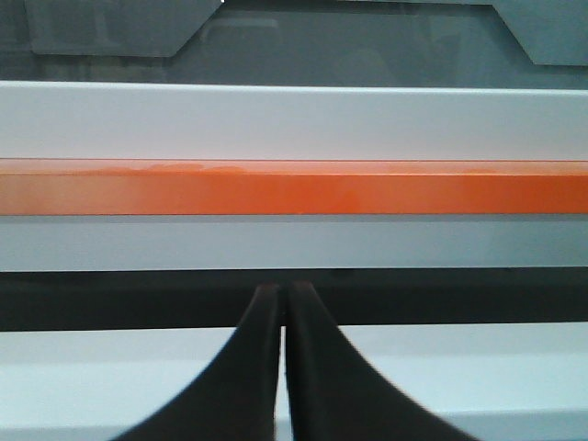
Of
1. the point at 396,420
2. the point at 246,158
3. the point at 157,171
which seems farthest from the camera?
the point at 246,158

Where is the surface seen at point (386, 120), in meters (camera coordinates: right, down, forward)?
(0.053, -0.040, 0.231)

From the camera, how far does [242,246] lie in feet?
0.805

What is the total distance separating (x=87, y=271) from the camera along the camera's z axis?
0.248 metres

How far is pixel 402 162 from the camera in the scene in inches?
9.36

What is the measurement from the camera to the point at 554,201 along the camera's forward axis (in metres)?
0.225

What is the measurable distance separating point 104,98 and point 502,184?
0.196 meters

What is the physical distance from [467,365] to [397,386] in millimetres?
44

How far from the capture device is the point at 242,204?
0.215m

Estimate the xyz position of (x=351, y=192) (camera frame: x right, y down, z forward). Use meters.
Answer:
(0.033, -0.003, 0.218)

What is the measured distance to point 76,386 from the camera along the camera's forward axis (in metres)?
0.226

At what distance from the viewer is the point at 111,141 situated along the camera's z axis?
0.225 metres

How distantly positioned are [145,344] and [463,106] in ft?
0.696

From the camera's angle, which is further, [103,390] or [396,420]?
[103,390]

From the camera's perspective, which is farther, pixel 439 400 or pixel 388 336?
pixel 388 336

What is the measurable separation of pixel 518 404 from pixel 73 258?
23.7 centimetres

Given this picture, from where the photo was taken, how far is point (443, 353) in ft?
0.823

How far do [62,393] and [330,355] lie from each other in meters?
0.194

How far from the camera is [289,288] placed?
0.115 meters

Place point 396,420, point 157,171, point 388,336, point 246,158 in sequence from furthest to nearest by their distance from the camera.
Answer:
point 388,336, point 246,158, point 157,171, point 396,420

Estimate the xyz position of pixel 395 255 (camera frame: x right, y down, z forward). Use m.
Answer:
(0.063, 0.031, 0.252)

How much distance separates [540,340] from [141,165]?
0.240 meters

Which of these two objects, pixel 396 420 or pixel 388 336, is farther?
pixel 388 336
